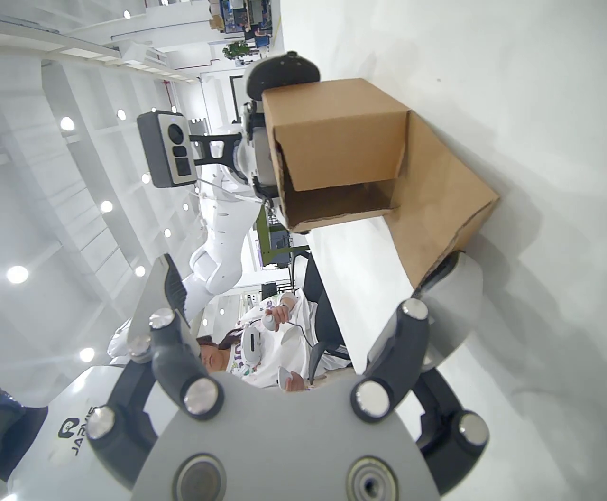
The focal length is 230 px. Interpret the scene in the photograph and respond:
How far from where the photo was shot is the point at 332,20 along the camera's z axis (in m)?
0.210

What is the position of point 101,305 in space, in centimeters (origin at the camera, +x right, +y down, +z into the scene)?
(-367.4, 123.0, 393.1)

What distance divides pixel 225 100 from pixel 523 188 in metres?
6.575

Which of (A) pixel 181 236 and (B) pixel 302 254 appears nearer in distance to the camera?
(B) pixel 302 254

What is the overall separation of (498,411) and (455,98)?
0.462ft

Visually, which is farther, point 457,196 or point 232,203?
point 232,203

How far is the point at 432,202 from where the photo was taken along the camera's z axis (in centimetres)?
10.3

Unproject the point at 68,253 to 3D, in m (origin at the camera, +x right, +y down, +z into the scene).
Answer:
(-4.060, 0.255, 3.676)

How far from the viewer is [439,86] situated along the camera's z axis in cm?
10.0

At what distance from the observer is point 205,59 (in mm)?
4945

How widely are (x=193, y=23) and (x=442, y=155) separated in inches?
224.19

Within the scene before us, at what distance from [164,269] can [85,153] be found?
563.7 centimetres

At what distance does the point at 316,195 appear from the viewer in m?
0.159

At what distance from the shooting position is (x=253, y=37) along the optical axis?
3671mm

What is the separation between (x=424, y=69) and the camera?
0.107 meters

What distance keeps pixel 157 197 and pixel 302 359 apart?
589.9cm

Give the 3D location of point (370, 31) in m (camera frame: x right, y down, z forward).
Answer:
(0.049, -0.146, 0.149)

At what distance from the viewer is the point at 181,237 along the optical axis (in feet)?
20.364

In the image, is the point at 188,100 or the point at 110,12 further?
the point at 188,100

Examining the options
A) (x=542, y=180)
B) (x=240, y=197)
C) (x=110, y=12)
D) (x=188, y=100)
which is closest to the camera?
(x=542, y=180)

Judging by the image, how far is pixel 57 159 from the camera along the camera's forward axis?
3434mm

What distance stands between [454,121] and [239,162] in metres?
0.211

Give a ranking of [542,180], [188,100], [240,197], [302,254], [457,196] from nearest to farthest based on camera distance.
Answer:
[542,180], [457,196], [240,197], [302,254], [188,100]
